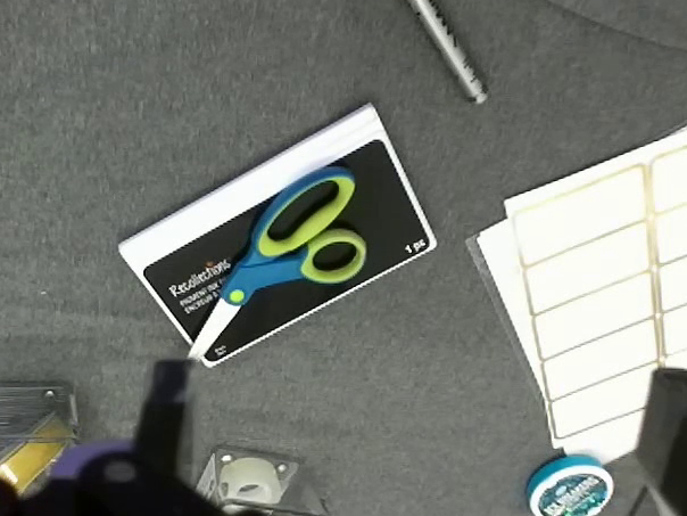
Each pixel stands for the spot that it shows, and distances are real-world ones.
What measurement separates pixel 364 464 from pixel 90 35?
43.7cm

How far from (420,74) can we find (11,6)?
26.0 centimetres

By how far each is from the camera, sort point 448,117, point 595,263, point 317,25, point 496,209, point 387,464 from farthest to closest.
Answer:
point 387,464, point 595,263, point 496,209, point 448,117, point 317,25

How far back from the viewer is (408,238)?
0.611m

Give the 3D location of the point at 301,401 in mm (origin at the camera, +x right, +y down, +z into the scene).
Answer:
(-35, 120, 693)

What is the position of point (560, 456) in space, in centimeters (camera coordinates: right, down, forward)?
(20.1, 18.6, 79.2)

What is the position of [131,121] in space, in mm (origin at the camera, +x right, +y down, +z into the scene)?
(-139, -89, 540)

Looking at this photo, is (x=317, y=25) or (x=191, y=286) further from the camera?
(x=191, y=286)

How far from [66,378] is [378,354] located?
0.820ft

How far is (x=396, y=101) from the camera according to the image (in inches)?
22.64

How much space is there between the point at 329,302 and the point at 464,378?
0.509 feet

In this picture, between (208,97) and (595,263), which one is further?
(595,263)

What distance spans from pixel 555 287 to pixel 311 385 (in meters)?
0.212

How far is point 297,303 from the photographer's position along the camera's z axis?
62.0 cm

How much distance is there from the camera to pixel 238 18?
523mm

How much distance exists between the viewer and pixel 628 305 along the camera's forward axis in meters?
0.715

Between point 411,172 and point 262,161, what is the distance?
10.8 cm

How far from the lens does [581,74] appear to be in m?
0.595

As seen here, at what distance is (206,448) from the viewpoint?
0.698 metres

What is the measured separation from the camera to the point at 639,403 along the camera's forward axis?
77.8 centimetres

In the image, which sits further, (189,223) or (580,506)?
(580,506)

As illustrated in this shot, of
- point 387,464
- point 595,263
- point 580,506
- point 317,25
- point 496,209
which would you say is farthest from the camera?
point 580,506

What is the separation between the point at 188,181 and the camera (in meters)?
0.570
